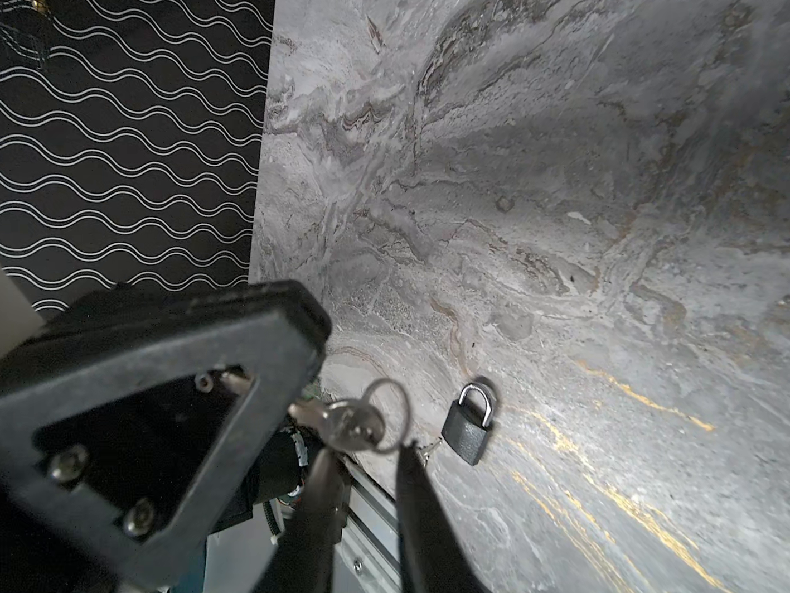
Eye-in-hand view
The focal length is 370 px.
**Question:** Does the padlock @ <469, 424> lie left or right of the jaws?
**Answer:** right

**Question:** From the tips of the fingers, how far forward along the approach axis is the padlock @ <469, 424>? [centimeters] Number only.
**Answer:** 12.2

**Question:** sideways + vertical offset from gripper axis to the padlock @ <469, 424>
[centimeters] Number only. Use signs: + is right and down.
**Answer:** 7.4, 12.9

